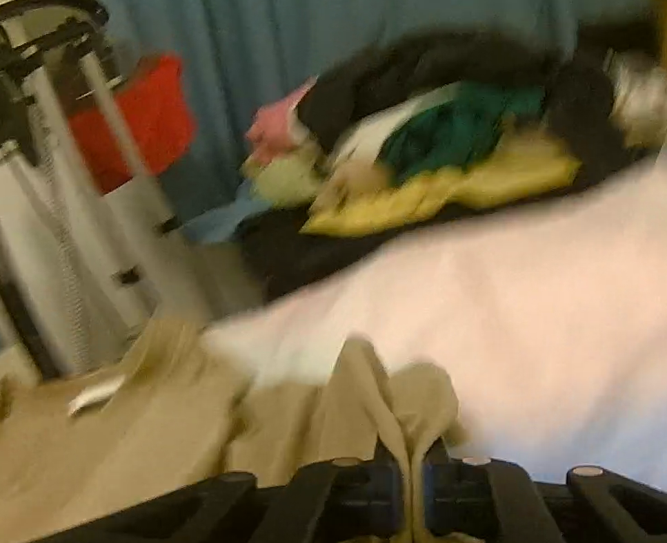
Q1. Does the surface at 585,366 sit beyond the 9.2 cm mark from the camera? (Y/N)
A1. Y

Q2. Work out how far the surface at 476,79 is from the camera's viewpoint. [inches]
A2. Looks like 30.0 in.

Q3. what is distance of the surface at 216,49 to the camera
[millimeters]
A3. Around 1135 mm.

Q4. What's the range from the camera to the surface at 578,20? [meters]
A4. The depth is 1.068 m.

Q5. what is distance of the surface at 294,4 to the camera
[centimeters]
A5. Depth: 108.9 cm.

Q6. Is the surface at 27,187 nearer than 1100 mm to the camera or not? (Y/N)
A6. N

